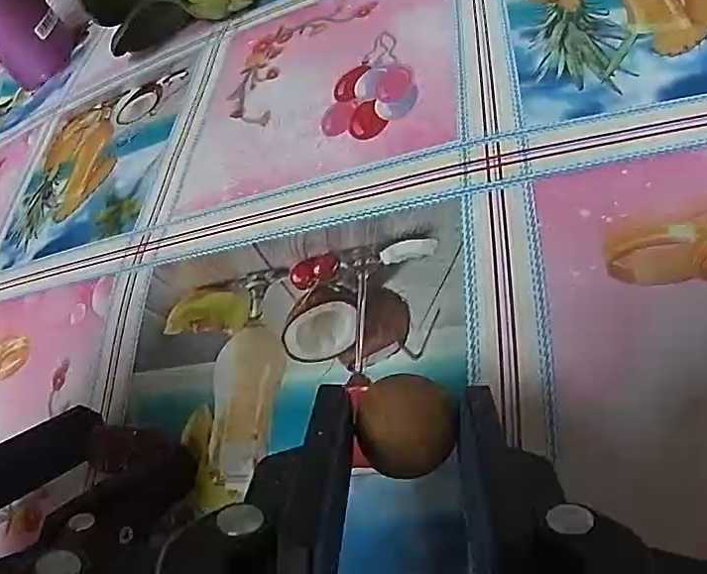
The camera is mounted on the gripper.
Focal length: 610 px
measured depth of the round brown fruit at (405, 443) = 11 cm
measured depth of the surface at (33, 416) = 23 cm
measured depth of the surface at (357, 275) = 19 cm
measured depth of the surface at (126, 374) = 21 cm
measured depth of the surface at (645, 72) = 18 cm
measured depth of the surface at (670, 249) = 15 cm
